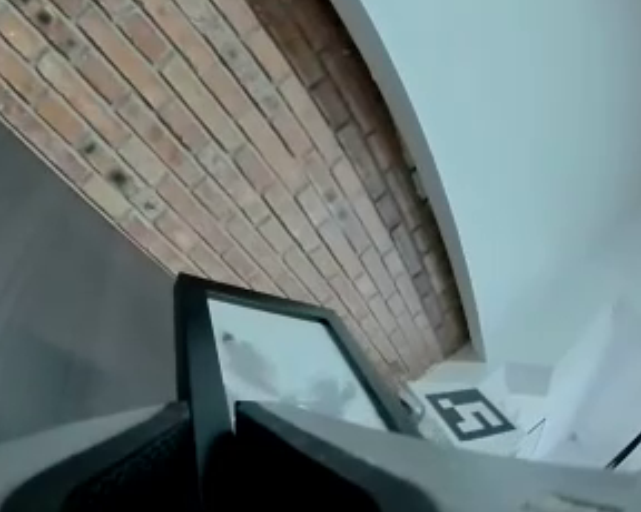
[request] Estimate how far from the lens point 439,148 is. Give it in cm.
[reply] 81.2 centimeters
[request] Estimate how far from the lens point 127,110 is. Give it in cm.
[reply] 57.5 centimeters
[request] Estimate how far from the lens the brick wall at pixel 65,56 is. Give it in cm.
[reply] 46.4 centimeters
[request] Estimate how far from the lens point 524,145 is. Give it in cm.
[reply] 93.8 centimeters
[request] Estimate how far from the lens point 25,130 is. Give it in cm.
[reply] 48.4 centimeters
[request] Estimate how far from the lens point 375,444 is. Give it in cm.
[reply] 8.4 centimeters
